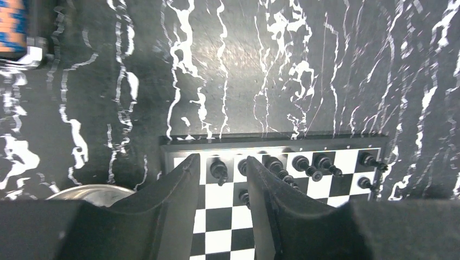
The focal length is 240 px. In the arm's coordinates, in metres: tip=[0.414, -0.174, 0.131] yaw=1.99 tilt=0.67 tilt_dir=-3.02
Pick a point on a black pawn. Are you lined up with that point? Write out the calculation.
Black pawn: at (301, 162)
Spot straight below the gripper: (200, 124)
Offset right in the image ≈ 0.111 m
Offset up in the image ≈ -0.044 m
Image right, in the arm's axes = (cos(yaw), sin(yaw)) = (cos(1.99), sin(1.99)) = (-0.407, 0.913)
Image up, in the arm's axes = (-sin(yaw), cos(yaw)) = (-0.913, -0.407)
Move = offset right · image right + offset up · image up = 0.111 · (-0.407, 0.913) + (-0.044) · (-0.913, -0.407) = (-0.005, 0.119) m
Goal = tip + move = (0.414, -0.174) + (-0.005, 0.119) = (0.409, -0.055) m
Length of the move = √((-0.005)² + 0.119²) = 0.119 m
Lined up (within 0.02 m)? 0.119 ≥ 0.02, so no
